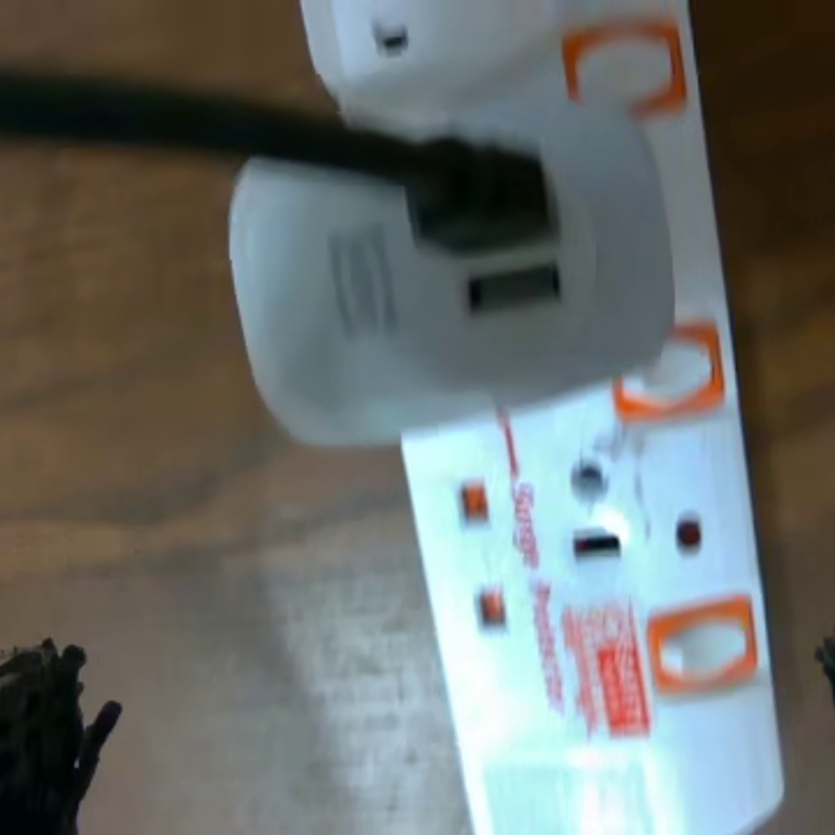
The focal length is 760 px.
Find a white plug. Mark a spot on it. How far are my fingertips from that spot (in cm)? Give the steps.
Where the fingertips would meet: pixel (429, 690), depth ≈ 9.5 cm
White plug: pixel (409, 337), depth ≈ 11.0 cm
Ahead = object depth − fingertip depth = 11.0 − 9.5 = 1.5 cm
Right of the fingertips ≈ -0.3 cm
Down from the fingertips ≈ -4.6 cm
Straight-line distance = √(ahead² + right² + down²) = √(1.5² + (-0.3)² + (-4.6)²) = 4.8 cm
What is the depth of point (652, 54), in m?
0.13
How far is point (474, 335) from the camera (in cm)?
10.8
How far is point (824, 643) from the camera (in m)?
0.16
